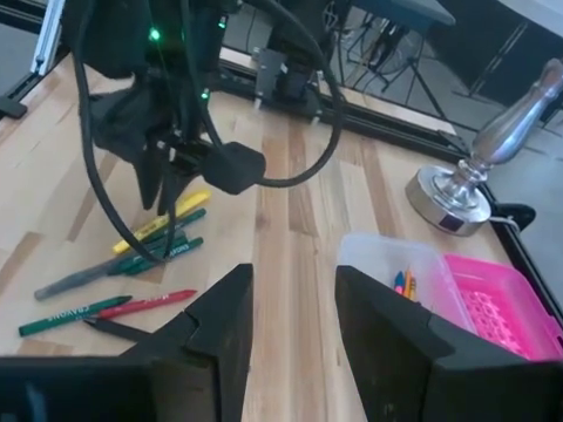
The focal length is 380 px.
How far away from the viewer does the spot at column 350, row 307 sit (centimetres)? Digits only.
9.4

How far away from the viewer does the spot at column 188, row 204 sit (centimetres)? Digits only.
43.7

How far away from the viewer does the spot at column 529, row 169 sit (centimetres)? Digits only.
327.5

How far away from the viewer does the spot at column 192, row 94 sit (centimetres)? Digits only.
30.2

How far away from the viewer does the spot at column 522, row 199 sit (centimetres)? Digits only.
285.6

